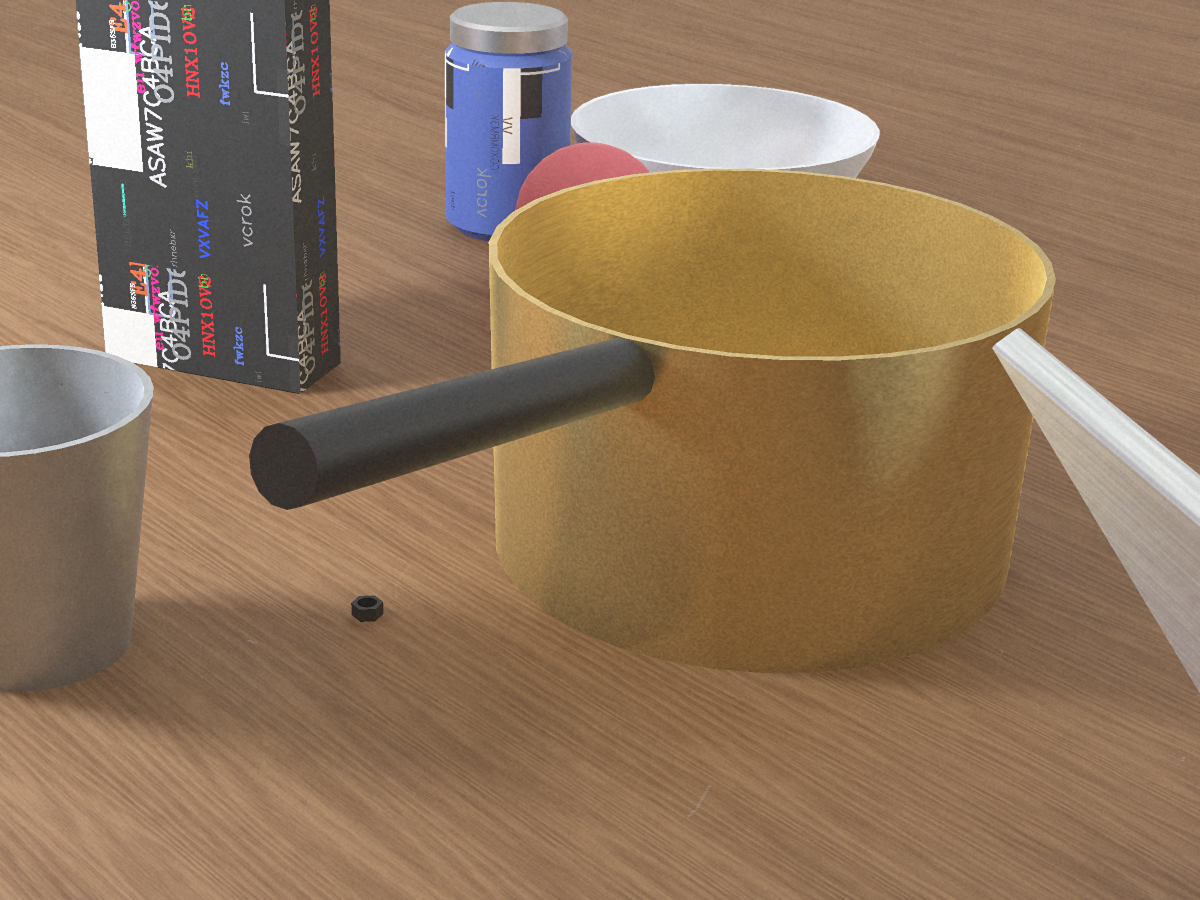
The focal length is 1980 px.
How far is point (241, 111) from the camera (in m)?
0.818
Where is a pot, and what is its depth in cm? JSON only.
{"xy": [727, 448], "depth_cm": 63.0}
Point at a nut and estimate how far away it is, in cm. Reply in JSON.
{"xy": [367, 608], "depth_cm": 68.8}
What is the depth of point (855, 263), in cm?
79.7
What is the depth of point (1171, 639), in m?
0.517
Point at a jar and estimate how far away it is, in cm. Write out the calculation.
Pixel: (502, 106)
Edge pixels: (445, 121), (570, 121)
Span in pixels = 570 - 445 = 125 px
Actual span ≈ 6.5 cm
Depth = focal length · actual span / span in pixels = 1980 · 6.5 / 125 = 103.0 cm
